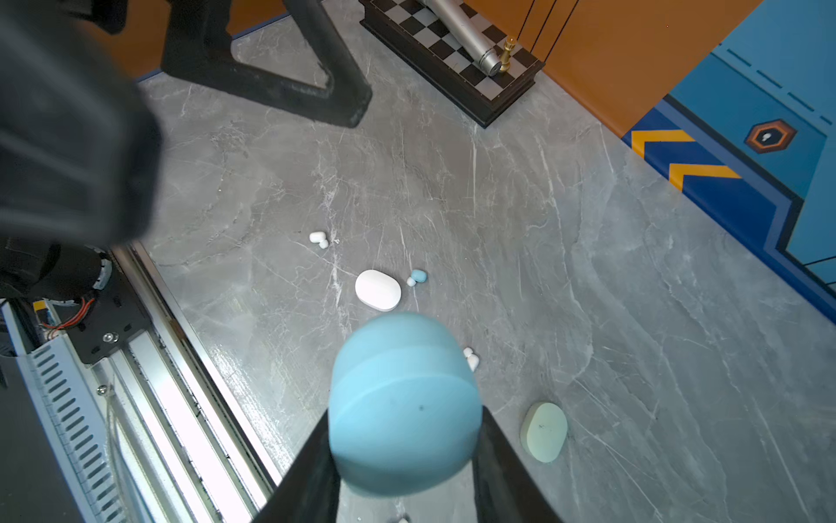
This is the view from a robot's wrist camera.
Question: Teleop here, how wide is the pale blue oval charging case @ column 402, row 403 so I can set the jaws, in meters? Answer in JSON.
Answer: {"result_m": 0.038}

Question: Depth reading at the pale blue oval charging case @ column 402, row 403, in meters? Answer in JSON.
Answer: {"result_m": 0.067}

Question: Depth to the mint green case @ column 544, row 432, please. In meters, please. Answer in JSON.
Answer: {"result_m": 0.331}

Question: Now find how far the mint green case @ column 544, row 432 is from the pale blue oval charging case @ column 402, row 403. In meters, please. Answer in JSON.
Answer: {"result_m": 0.342}

